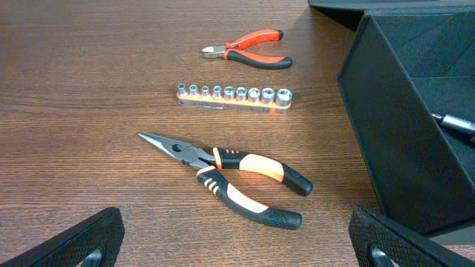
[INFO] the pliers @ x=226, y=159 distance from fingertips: 116mm
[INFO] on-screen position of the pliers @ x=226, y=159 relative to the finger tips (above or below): above
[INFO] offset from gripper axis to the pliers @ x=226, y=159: left by 9mm / down by 40mm
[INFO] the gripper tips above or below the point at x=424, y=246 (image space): above
